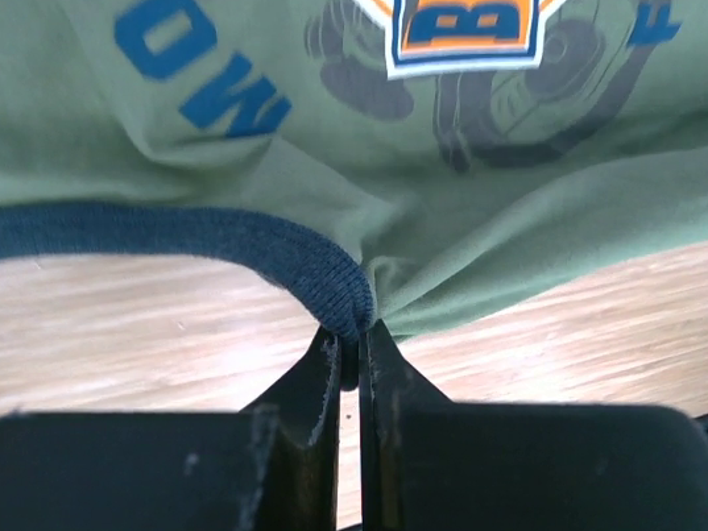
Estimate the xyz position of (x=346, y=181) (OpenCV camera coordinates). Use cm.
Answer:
(-0.3, -3.1, 19.1)

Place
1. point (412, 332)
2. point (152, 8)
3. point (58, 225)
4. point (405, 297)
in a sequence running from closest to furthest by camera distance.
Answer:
point (152, 8) < point (58, 225) < point (405, 297) < point (412, 332)

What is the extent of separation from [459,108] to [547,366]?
0.162m

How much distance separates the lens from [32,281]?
17.9cm

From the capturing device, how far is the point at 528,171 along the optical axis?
21.7 centimetres

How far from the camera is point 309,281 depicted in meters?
0.154

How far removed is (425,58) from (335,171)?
51 millimetres

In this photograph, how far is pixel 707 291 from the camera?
0.299 m

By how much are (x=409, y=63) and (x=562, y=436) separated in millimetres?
169

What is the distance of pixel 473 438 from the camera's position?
1.28 inches

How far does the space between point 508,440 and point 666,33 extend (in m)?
0.231

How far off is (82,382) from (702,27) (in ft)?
0.941

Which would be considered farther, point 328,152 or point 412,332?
point 412,332

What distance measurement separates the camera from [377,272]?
0.197m

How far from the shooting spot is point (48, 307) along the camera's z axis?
18.5 cm

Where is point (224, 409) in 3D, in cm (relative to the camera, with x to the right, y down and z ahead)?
(-5.7, 6.3, 23.0)

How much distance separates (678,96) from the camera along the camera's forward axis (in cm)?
22.0

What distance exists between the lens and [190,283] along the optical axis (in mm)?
197

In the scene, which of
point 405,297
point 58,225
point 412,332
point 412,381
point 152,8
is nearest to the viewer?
point 412,381

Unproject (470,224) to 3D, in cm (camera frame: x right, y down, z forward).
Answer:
(4.7, -1.6, 20.7)

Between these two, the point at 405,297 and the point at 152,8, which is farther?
the point at 405,297

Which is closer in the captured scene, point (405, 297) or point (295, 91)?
point (295, 91)
